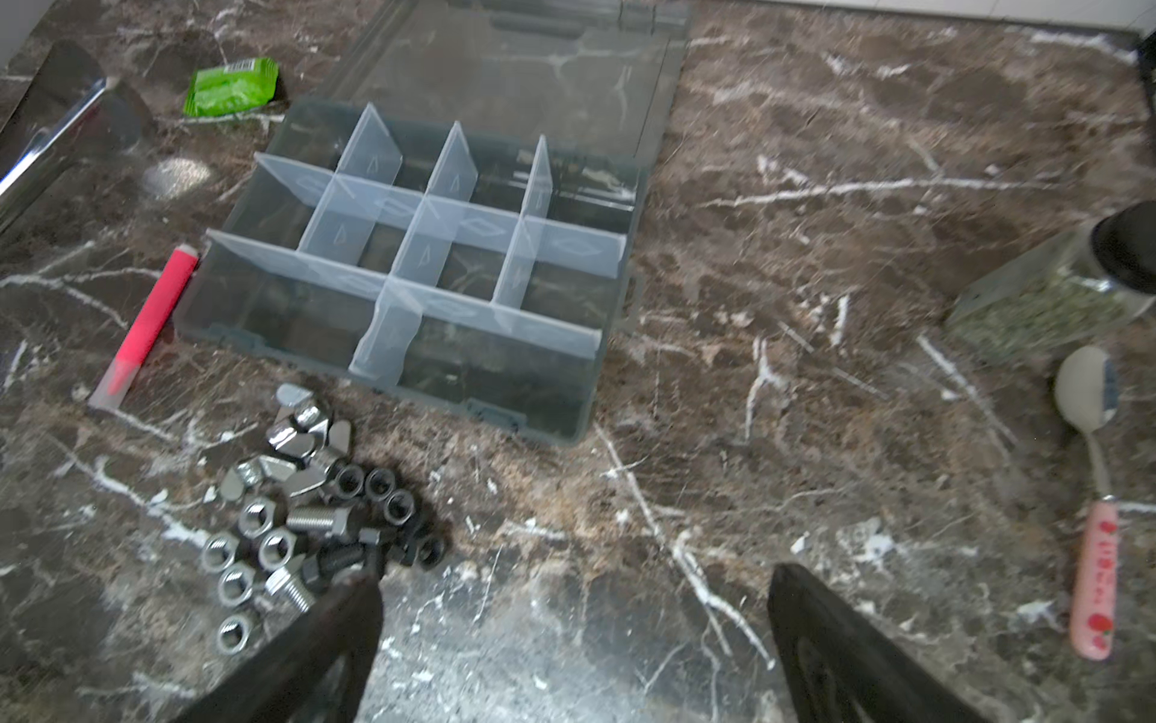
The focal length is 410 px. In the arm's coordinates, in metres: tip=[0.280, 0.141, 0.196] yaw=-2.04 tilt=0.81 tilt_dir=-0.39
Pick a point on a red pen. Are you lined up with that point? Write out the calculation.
Red pen: pixel (158, 314)
Going straight down, the gripper lands at: (598, 539)
Error right in the picture: about -0.355 m
Error up in the picture: about 0.161 m
Picture right, in the arm's axes = (cos(yaw), sin(yaw)) = (cos(-2.04), sin(-2.04)) = (-0.452, -0.892)
Picture up, in the arm's axes = (-sin(yaw), cos(yaw)) = (0.892, -0.452)
Move = error right * picture right + error up * picture up = -0.355 * (-0.452, -0.892) + 0.161 * (0.892, -0.452) = (0.304, 0.244) m
New position = tip + move = (0.280, 0.141) + (0.304, 0.244) = (0.584, 0.385) m
Distance to move = sqrt(0.304^2 + 0.244^2) = 0.390 m
Lined up (within 0.02 m)? 0.390 >= 0.02, so no
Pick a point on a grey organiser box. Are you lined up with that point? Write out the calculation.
Grey organiser box: pixel (438, 293)
Going straight down, the gripper lands at: (598, 539)
Error right in the picture: about -0.097 m
Error up in the picture: about 0.141 m
Picture right, in the arm's axes = (cos(yaw), sin(yaw)) = (cos(-2.04), sin(-2.04)) = (-0.452, -0.892)
Picture up, in the arm's axes = (-sin(yaw), cos(yaw)) = (0.892, -0.452)
Move = error right * picture right + error up * picture up = -0.097 * (-0.452, -0.892) + 0.141 * (0.892, -0.452) = (0.170, 0.023) m
New position = tip + move = (0.280, 0.141) + (0.170, 0.023) = (0.450, 0.164) m
Distance to move = sqrt(0.170^2 + 0.023^2) = 0.172 m
Lined up (within 0.02 m)? 0.172 >= 0.02, so no
